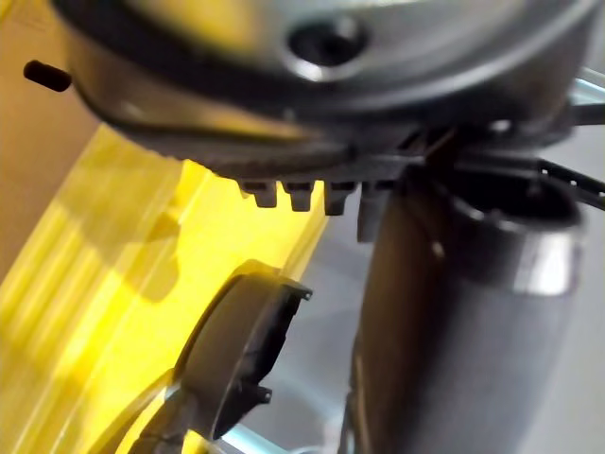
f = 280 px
(1) Check if pixel (172,327) is closer to camera than pixel (440,128). (yes/no)
Solution: no
(2) depth check: pixel (223,23) beyond pixel (25,383)? (yes/no)
Solution: no
(3) Is pixel (217,34) farther from the camera than pixel (145,330), or is it the other way around?
Solution: pixel (145,330)
(4) how far between pixel (25,383) and pixel (217,34)
(in m)
Solution: 0.161
